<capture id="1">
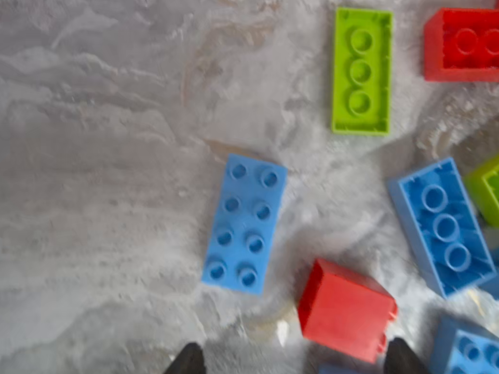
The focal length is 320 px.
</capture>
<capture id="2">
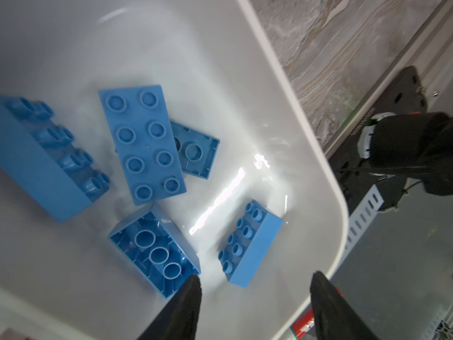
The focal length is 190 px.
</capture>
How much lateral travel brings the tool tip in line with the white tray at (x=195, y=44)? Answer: left: 4.1cm
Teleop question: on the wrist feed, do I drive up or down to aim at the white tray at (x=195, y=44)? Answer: up
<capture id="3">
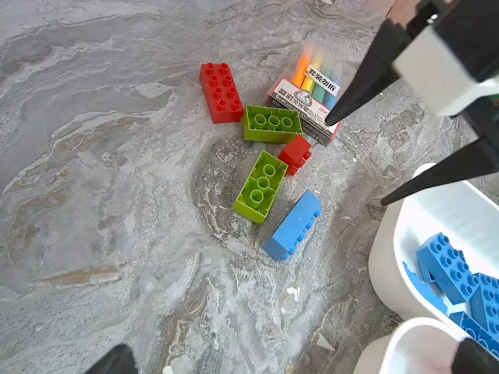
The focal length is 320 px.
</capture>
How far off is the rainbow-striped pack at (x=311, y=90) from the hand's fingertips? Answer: approx. 36.0cm
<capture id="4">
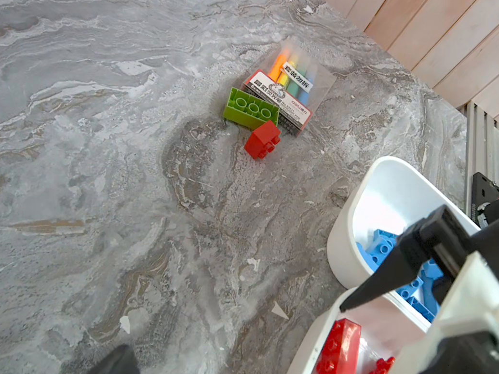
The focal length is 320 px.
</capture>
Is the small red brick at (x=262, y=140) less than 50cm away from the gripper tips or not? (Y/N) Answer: Y
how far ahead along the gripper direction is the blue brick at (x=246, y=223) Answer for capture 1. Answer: approx. 7.8cm
